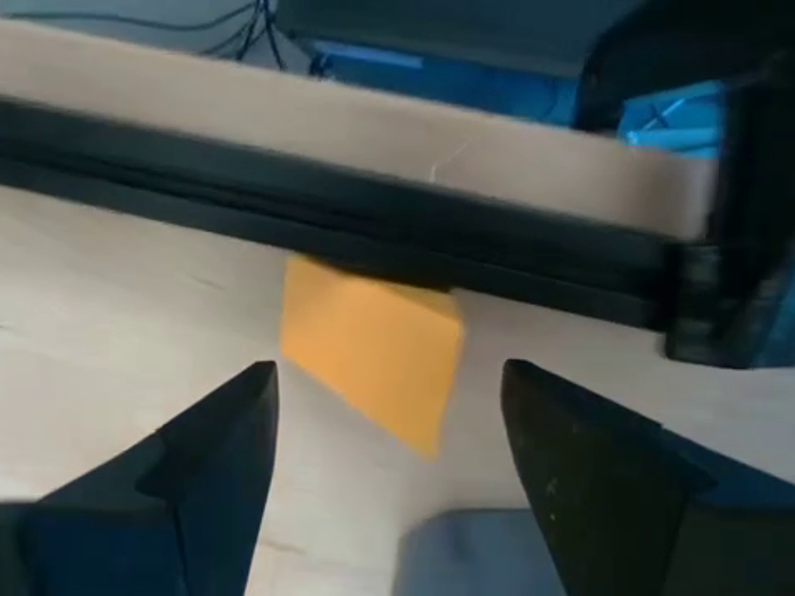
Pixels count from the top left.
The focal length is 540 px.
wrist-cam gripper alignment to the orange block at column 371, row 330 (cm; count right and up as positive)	(-0.5, 0.7)
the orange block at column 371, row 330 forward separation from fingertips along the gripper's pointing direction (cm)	1.2
